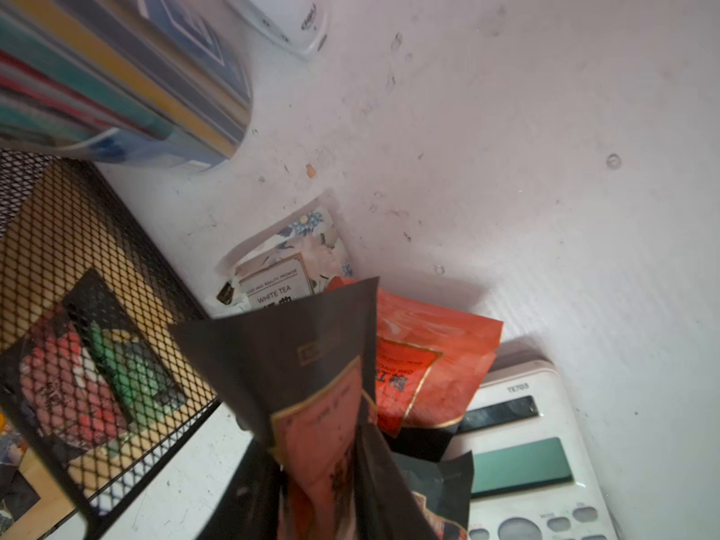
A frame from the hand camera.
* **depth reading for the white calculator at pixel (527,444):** 14.8 cm.
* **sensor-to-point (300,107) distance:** 14.2 cm.
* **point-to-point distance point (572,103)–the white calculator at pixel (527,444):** 13.8 cm.
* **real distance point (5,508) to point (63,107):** 30.9 cm.
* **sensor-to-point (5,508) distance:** 19.7 cm.
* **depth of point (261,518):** 6.1 cm.
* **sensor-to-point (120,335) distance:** 15.6 cm.
